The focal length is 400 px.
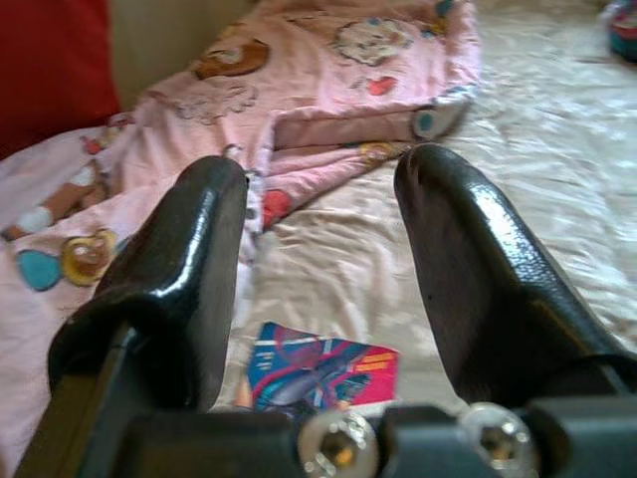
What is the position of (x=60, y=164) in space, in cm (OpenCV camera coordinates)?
(-39.1, -10.9, 60.3)

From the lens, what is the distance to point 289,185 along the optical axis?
0.572 m

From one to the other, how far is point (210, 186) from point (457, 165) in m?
0.048

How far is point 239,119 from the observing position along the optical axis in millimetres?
717

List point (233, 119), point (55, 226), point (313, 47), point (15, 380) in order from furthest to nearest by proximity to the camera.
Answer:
point (313, 47)
point (233, 119)
point (55, 226)
point (15, 380)

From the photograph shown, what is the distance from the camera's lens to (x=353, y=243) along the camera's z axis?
524 mm

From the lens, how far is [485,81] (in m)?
0.823

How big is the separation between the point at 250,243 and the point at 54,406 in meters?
0.445

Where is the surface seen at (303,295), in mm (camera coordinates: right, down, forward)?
(-16, 70, 472)

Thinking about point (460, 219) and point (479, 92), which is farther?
point (479, 92)

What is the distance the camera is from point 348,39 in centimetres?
92.6

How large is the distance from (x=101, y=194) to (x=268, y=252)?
10.83 inches

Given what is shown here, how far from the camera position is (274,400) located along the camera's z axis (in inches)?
14.88

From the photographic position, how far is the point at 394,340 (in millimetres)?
429

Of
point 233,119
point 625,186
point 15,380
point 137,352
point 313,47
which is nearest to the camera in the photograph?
point 137,352

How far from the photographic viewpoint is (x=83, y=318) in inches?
2.41

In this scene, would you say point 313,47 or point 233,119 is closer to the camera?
point 233,119

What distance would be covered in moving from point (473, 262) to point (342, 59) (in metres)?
0.897

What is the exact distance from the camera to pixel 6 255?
0.425m

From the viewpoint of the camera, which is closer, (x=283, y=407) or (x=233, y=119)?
(x=283, y=407)

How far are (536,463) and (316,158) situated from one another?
0.585m

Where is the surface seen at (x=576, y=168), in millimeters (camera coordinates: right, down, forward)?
(413, -107, 621)

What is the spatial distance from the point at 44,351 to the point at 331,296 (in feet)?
0.984
